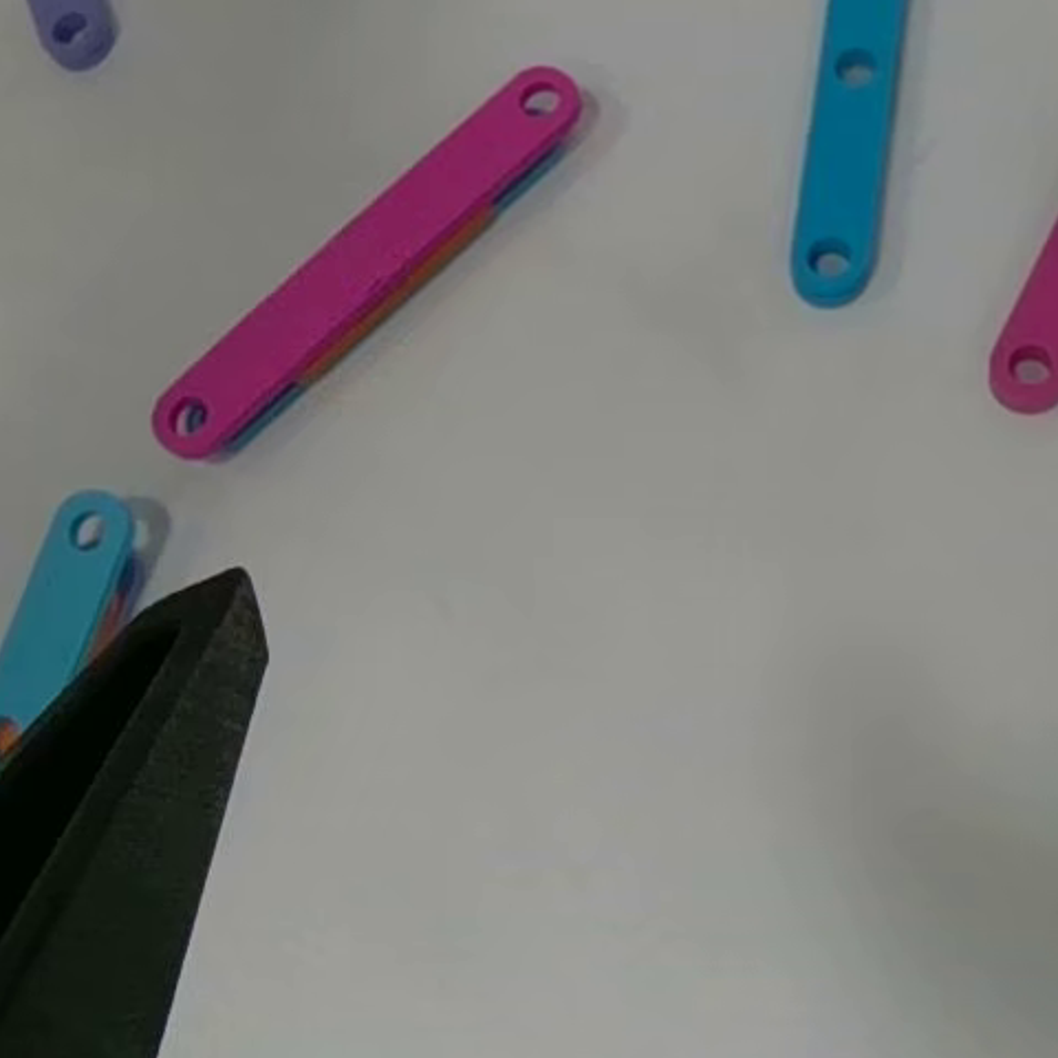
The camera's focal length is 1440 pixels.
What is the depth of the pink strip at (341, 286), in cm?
34.1
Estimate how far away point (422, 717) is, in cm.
31.4
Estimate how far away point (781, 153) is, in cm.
33.7
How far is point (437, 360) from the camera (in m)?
0.34
